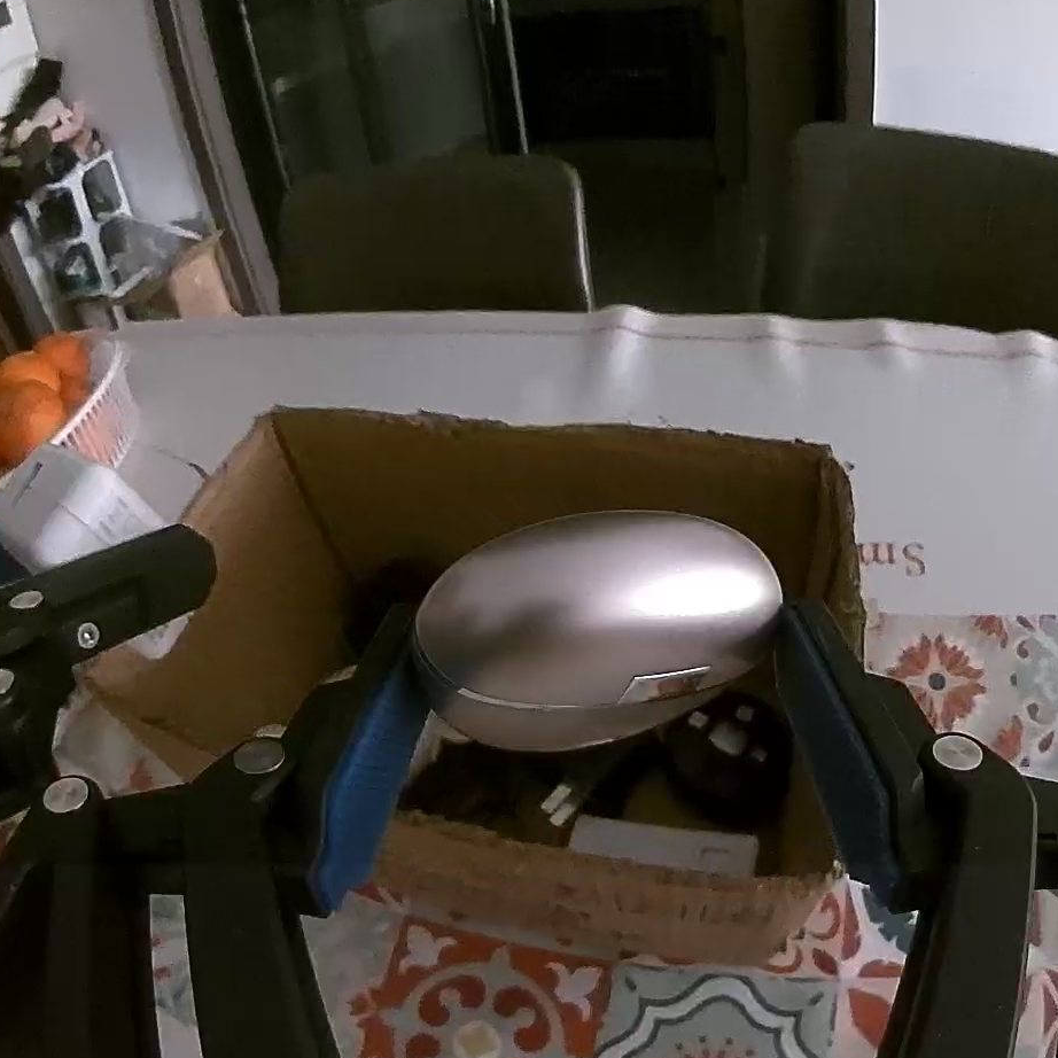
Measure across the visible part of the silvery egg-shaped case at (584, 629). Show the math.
Real size ~ 5.4 cm
Edge pixels: (418, 668), (780, 585)
Size in the image = sqrt((780 - 418)**2 + (668 - 585)**2) = 371 px
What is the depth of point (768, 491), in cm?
24.5
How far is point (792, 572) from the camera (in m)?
0.265
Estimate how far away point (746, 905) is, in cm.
13.6
